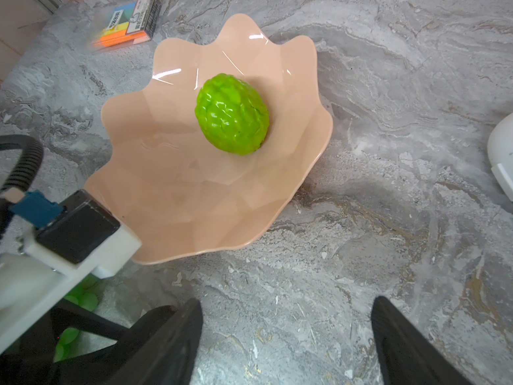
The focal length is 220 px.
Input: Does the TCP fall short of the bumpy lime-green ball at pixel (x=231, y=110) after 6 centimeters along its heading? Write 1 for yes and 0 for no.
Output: 1
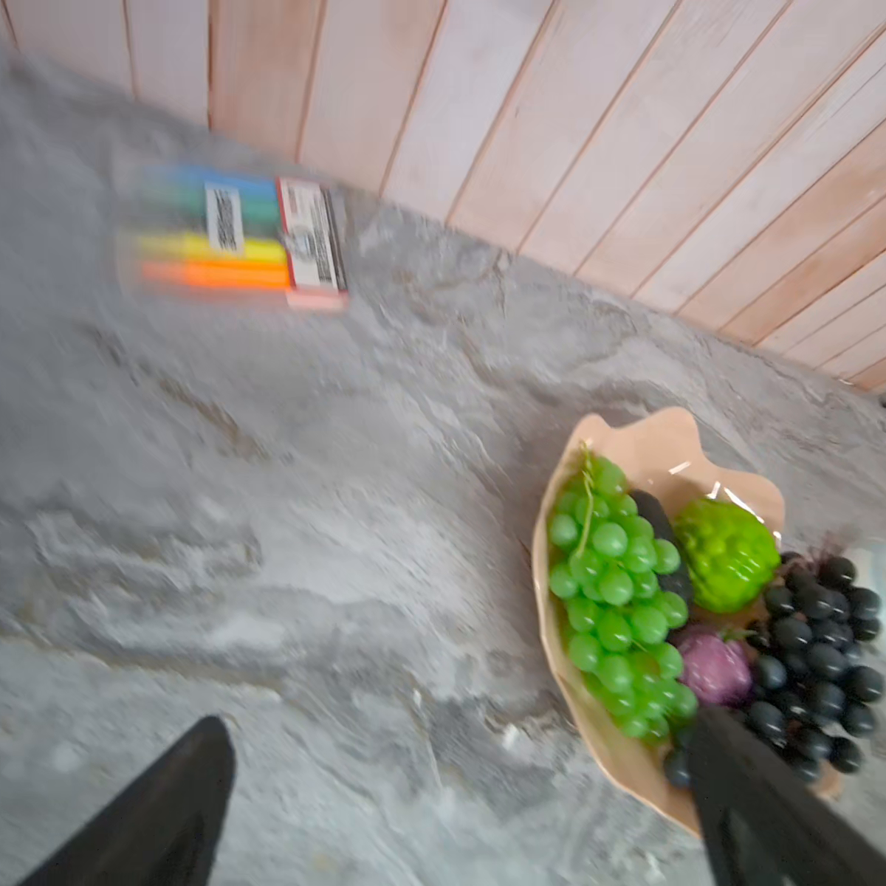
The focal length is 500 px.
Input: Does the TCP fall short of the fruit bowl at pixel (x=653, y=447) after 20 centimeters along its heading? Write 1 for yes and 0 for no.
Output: 1
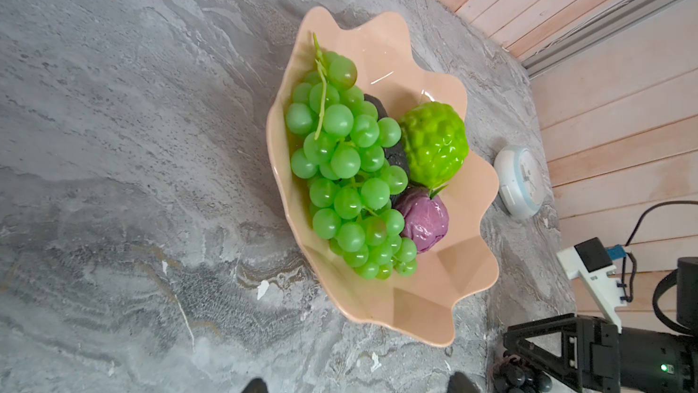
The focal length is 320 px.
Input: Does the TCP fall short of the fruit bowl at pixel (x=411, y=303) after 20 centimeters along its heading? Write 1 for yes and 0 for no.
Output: 0
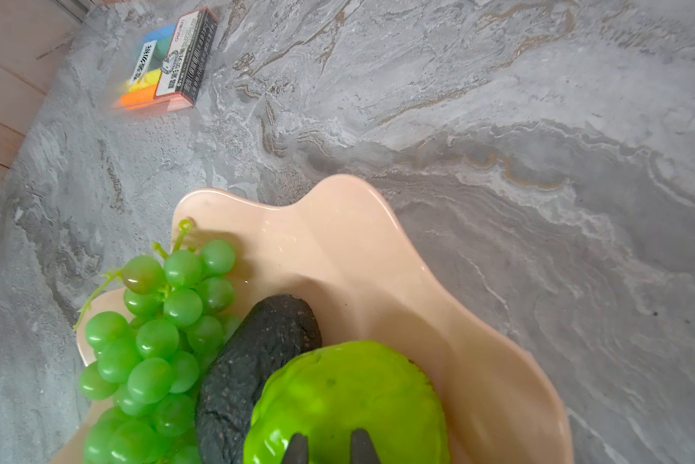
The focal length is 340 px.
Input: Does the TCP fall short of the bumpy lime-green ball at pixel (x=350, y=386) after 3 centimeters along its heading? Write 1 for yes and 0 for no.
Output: 0
